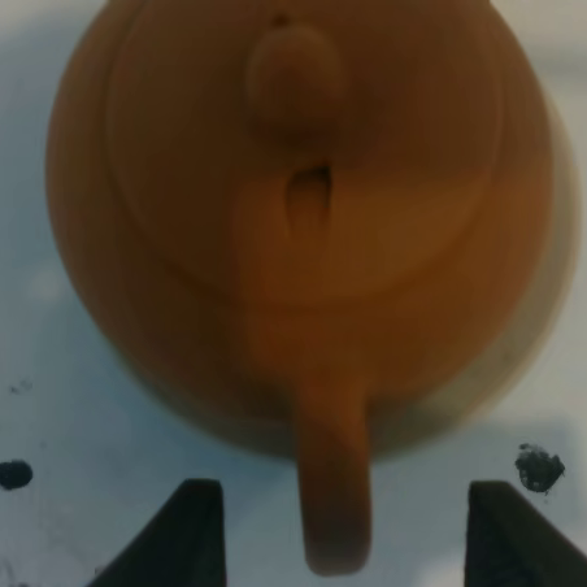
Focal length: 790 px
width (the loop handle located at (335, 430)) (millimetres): 10
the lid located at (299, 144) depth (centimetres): 11.0
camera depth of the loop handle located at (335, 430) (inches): 4.5
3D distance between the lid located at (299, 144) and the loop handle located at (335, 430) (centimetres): 4.1
